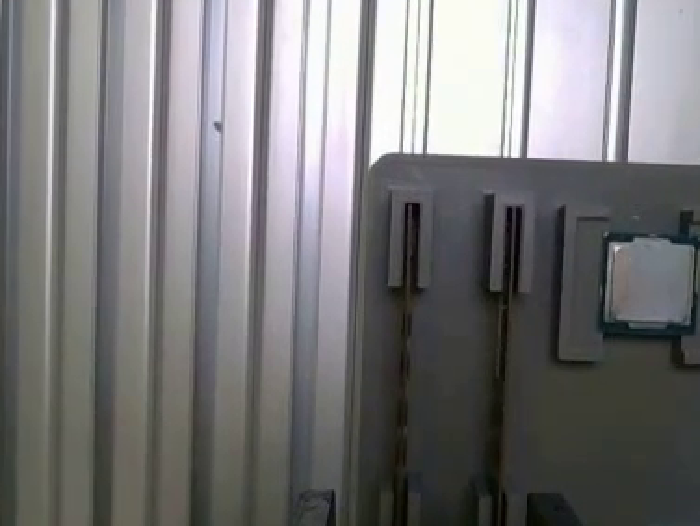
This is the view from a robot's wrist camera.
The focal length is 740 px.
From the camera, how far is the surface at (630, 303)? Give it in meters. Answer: Roughly 0.265 metres from the viewpoint.
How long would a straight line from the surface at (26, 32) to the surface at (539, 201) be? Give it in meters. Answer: 0.209 metres or so.
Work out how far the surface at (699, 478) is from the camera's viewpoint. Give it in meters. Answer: About 0.277 metres from the camera.
